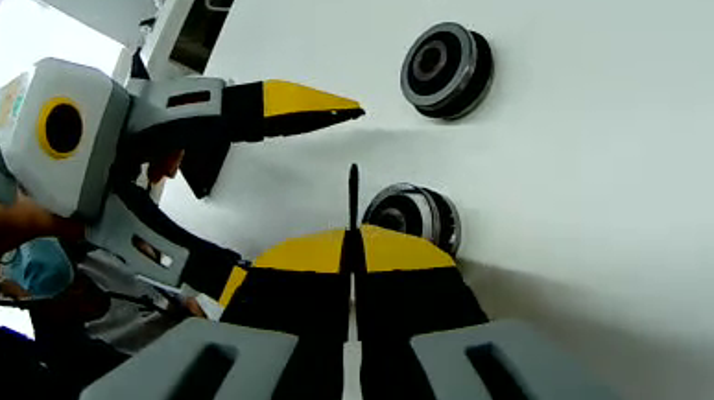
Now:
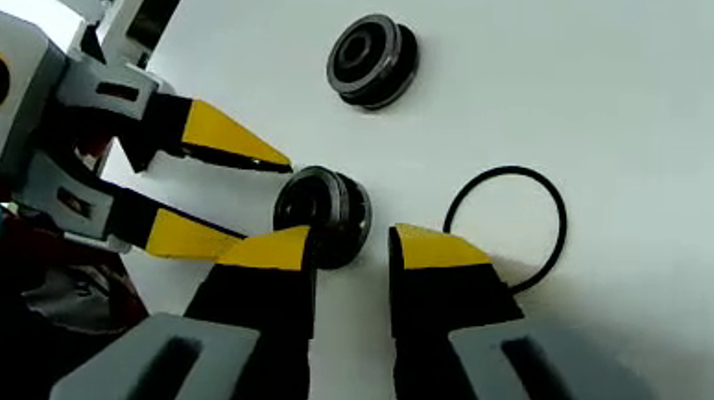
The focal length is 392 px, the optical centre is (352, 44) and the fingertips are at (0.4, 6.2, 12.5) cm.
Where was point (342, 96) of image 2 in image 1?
[419, 109]
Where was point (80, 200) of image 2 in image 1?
[155, 248]
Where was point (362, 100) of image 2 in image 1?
[442, 112]
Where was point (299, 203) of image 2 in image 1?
[388, 222]
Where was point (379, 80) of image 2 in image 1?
[458, 91]
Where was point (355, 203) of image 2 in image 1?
[445, 218]
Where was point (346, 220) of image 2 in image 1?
[437, 236]
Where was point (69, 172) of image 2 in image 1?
[142, 219]
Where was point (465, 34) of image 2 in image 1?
[533, 36]
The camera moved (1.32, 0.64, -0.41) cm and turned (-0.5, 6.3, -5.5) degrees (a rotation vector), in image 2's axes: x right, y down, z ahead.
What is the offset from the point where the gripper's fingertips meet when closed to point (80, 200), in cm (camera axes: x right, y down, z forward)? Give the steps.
Match in image 1: (155, 248)
Lens distortion: too large to triangulate
Depth by eye ≈ 13.1 cm
Right of the camera ≈ -11.9 cm
Down from the camera ≈ 6.8 cm
From the fingertips = (right, down, depth) - fingertips = (-11.9, 6.8, 13.1) - (0.4, 6.2, 12.5) = (-12.3, 0.6, 0.6) cm
Would closing now pinch that exact spot? no
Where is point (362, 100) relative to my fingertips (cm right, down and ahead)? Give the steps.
Match in image 1: (442, 112)
Lens distortion: too large to triangulate
Depth by eye ≈ 17.3 cm
Right of the camera = (x - centre x) × depth / focal length = (362 - 352) × 17.3 / 392 = 0.4 cm
Down from the camera = (y - centre y) × depth / focal length = (100 - 44) × 17.3 / 392 = 2.5 cm
From the fingertips = (right, down, depth) - fingertips = (0.4, 2.5, 17.3) - (0.4, 6.2, 12.5) = (0.0, -3.7, 4.8) cm
Would closing now pinch that exact spot? no
